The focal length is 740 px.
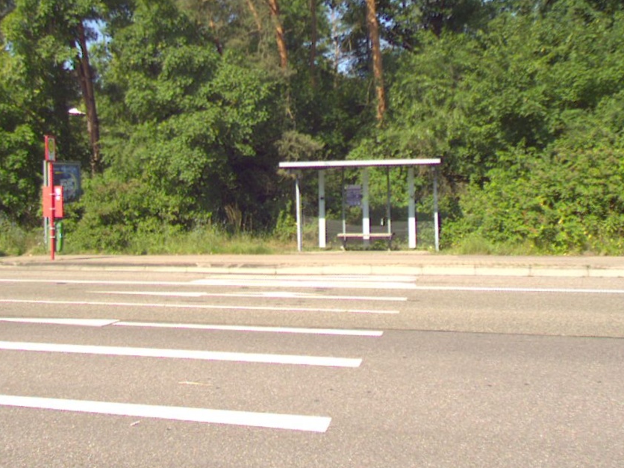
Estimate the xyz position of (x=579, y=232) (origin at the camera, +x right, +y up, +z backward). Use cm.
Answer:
(622, 8, -1843)

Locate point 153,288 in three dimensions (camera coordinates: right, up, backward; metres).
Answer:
(-2.70, -0.90, -12.50)

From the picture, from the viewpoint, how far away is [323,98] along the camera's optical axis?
28.8 metres

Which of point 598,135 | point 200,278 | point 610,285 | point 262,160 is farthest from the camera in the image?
point 262,160

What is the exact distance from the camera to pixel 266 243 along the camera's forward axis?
22.4m

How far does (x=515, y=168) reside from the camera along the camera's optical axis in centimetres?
2472

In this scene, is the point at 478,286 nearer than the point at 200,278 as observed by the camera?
Yes

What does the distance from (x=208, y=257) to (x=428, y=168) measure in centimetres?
810

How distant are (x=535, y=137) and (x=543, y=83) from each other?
1855 millimetres

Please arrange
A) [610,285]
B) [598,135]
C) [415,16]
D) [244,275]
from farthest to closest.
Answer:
[415,16] > [598,135] > [244,275] > [610,285]

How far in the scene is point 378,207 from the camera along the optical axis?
2307 centimetres

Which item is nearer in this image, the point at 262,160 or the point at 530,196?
the point at 530,196

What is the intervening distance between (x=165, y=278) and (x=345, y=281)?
3.62 metres

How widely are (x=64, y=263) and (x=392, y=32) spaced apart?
1069 inches

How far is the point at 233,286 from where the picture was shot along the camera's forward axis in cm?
1278

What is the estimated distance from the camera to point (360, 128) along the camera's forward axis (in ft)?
92.6

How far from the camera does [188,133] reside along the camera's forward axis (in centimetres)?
2088

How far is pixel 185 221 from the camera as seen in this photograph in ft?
73.9

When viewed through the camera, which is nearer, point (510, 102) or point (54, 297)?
point (54, 297)

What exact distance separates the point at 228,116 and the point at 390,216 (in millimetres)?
5400

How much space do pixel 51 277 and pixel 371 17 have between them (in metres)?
15.7

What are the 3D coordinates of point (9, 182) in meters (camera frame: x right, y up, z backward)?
(-10.10, 1.63, -23.83)

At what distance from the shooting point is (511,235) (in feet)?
64.3
